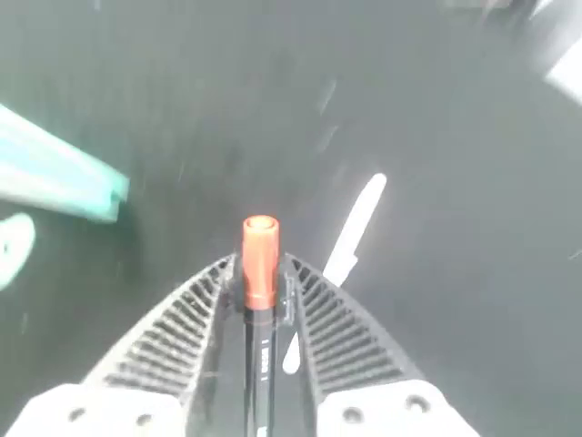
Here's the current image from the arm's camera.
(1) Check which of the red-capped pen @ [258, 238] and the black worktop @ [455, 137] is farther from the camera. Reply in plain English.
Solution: Between the black worktop @ [455, 137] and the red-capped pen @ [258, 238], the one that lies farther from the camera is the black worktop.
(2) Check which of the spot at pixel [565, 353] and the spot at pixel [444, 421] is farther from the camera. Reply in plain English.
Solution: Between the spot at pixel [444, 421] and the spot at pixel [565, 353], the one that lies farther from the camera is the spot at pixel [565, 353].
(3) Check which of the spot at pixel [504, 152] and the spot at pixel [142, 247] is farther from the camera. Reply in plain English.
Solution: Between the spot at pixel [142, 247] and the spot at pixel [504, 152], the one that lies farther from the camera is the spot at pixel [504, 152].
